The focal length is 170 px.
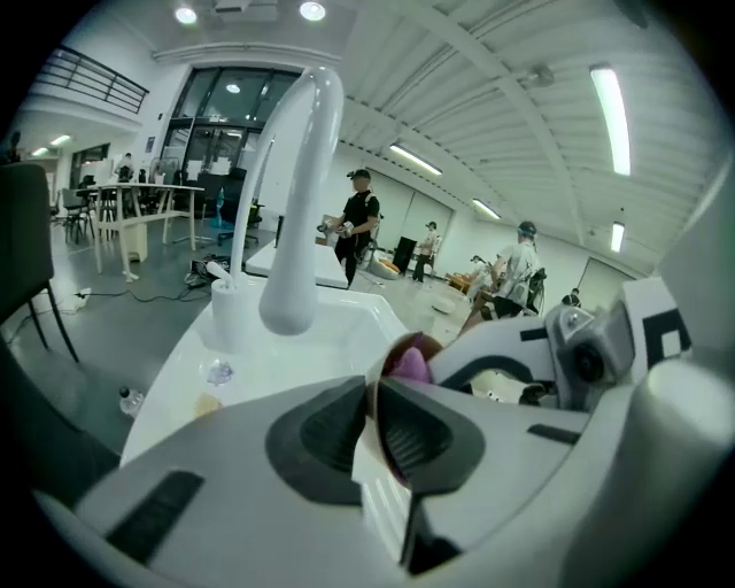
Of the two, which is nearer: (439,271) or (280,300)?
(280,300)

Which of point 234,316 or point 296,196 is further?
point 234,316

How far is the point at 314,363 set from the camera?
1.440 feet

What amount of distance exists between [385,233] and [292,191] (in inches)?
184.76

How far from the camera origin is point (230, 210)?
1.847 m

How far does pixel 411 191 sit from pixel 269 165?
3484mm

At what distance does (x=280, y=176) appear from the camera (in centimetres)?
302.5

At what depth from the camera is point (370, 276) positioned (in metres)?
3.511

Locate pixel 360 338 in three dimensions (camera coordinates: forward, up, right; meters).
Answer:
(0.502, -0.141, -0.023)

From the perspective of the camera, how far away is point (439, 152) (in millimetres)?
2492

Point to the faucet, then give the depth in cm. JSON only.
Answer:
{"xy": [292, 218], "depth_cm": 6.3}

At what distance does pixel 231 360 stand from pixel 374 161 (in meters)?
4.681

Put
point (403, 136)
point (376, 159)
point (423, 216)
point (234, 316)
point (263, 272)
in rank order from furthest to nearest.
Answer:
1. point (423, 216)
2. point (376, 159)
3. point (403, 136)
4. point (263, 272)
5. point (234, 316)

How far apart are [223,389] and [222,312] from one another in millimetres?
104

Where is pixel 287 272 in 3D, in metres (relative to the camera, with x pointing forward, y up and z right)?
(0.066, 0.007, -0.032)

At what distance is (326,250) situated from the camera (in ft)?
3.555

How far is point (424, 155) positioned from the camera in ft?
9.236

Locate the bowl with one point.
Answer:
(396, 360)

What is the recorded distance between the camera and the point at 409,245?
12.889 feet
